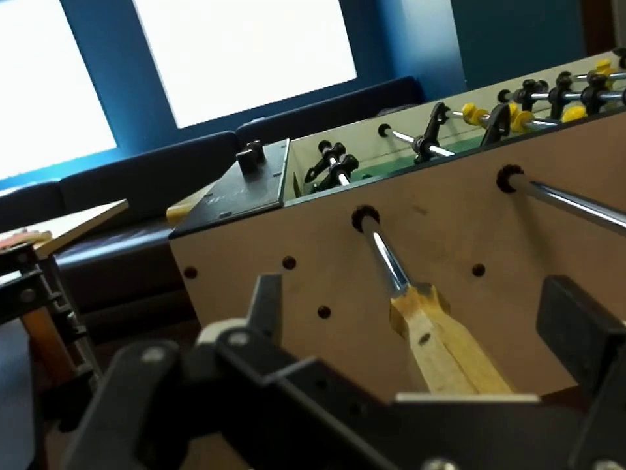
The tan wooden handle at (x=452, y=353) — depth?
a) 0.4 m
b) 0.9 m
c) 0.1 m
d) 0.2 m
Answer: d
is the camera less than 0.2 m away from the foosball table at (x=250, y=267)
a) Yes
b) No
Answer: b
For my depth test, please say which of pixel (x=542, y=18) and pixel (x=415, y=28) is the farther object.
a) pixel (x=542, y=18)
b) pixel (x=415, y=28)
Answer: b
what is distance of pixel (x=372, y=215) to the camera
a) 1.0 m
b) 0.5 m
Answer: b
